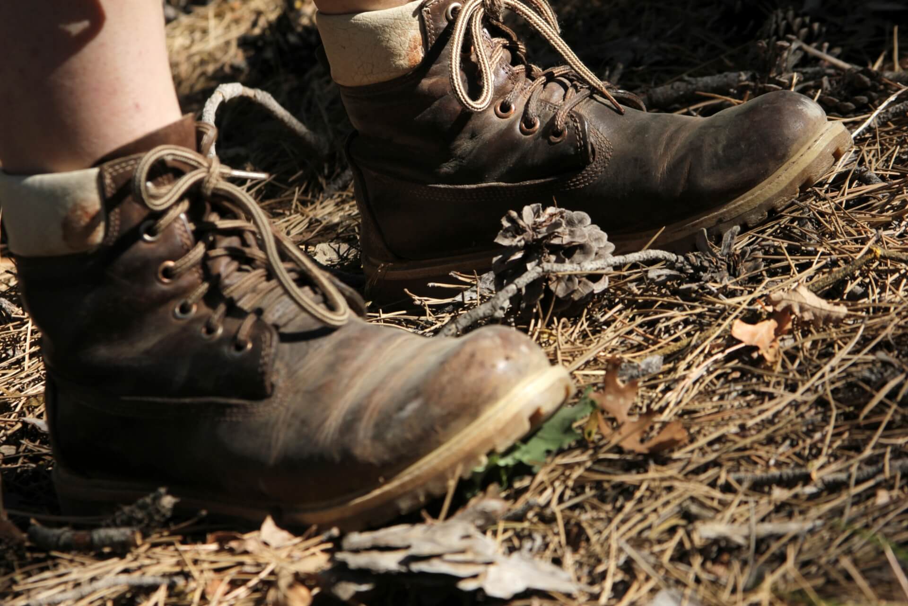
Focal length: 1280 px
Q1. Not the pixel distance, the real one: how far is the looped shoelace at (249, 220) from the pine cone at (547, 248)? (in centimeters) Answer in a sentence.
A1. The segment joining the looped shoelace at (249, 220) and the pine cone at (547, 248) has a length of 19.1 centimetres.

Q2. Distance of the pine cone at (547, 248) from the lens? (in centimeters) Answer in a sentence.
A2. The distance between the lens and the pine cone at (547, 248) is 78.2 centimetres.

Q3. which of the boot sole at (379, 497) and the thin stick at (541, 271) does the camera see from farther away
Answer in a sentence.
A3. Between the boot sole at (379, 497) and the thin stick at (541, 271), the more distant from the lens is the thin stick.

